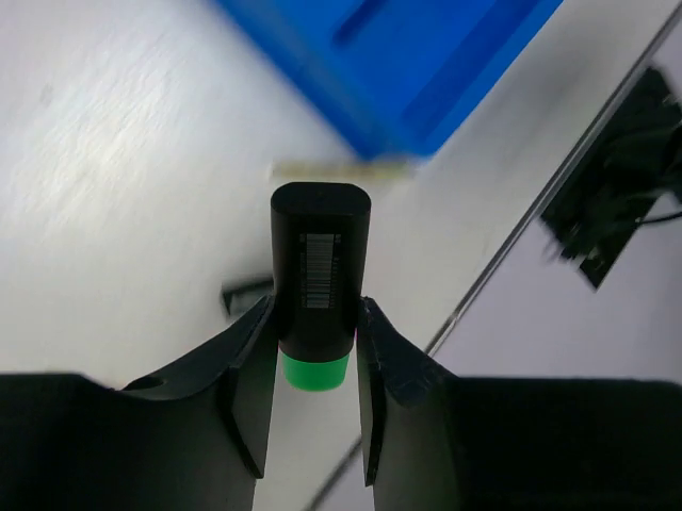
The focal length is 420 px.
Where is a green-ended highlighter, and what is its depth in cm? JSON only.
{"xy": [321, 218], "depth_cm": 9.9}
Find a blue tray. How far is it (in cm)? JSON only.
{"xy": [396, 71], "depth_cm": 32.4}
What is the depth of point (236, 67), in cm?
28.7
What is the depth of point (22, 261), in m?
0.264
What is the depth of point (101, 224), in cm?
27.5
